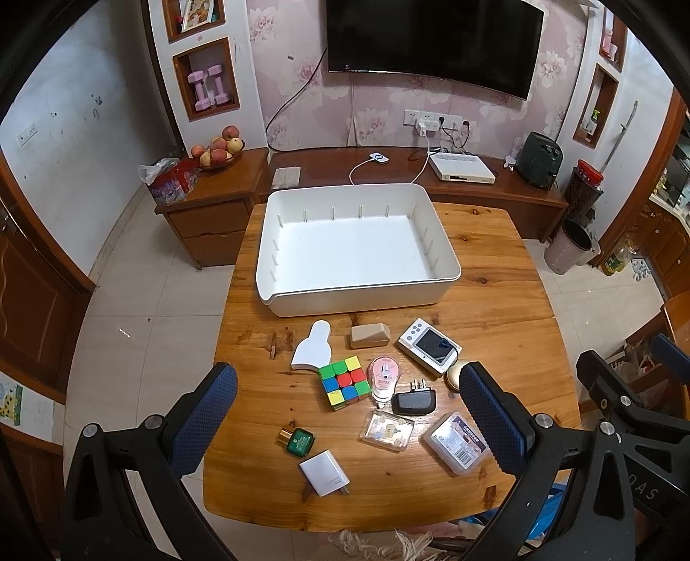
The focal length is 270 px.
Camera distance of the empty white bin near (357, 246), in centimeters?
52.3 cm

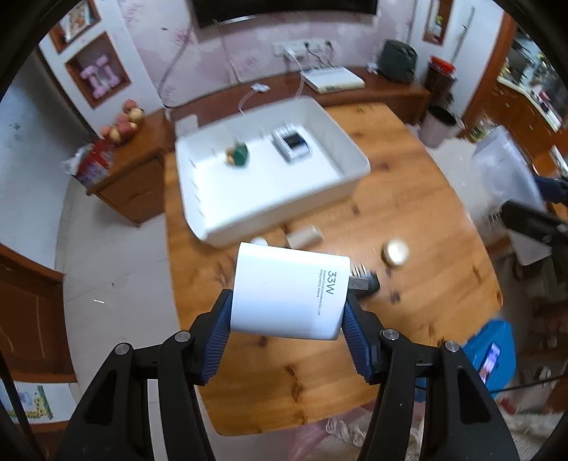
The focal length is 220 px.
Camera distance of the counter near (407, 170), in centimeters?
43.4 cm

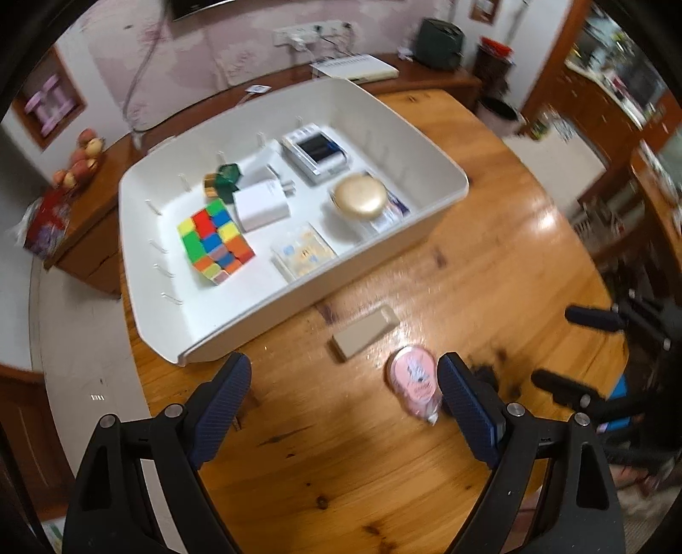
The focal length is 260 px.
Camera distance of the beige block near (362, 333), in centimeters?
21.1 cm

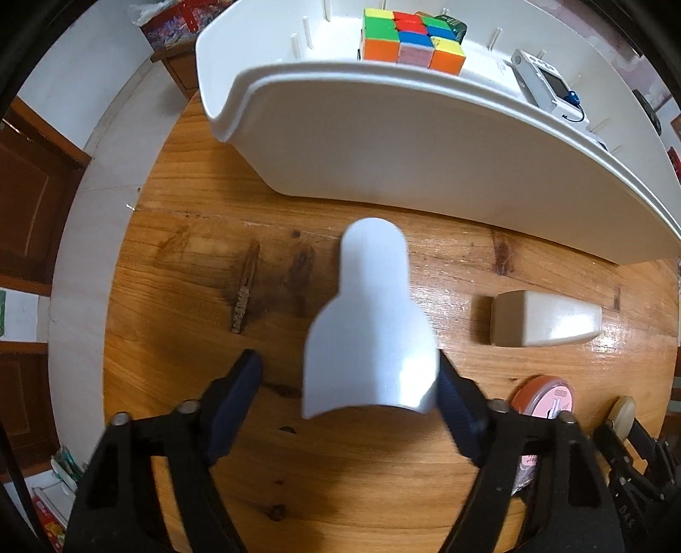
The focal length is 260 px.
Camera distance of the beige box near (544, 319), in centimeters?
8.6 cm

